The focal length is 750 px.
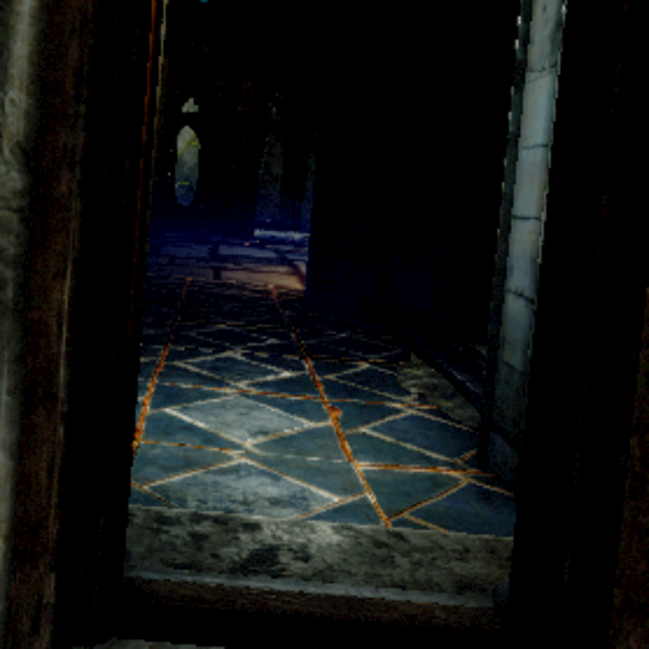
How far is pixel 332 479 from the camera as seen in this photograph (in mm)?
3606

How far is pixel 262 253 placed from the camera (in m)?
15.2

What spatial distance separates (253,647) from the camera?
1.89m

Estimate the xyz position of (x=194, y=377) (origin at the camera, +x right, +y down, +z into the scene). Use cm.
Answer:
(-91, 33, 511)

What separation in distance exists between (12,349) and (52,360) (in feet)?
0.30

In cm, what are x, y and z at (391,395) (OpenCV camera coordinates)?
(40, 44, 527)

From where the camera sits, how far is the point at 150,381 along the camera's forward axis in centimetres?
477

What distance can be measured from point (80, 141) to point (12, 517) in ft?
2.71

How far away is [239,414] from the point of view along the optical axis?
444 centimetres

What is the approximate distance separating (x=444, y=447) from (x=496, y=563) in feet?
5.57

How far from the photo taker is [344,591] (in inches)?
87.0

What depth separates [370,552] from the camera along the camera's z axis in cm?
259

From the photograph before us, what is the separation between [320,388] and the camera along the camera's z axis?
5246 mm

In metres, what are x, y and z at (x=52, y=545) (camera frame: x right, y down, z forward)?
(-0.61, 0.47, 1.64)

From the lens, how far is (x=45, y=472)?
1611 mm

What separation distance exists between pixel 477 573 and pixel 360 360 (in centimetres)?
359
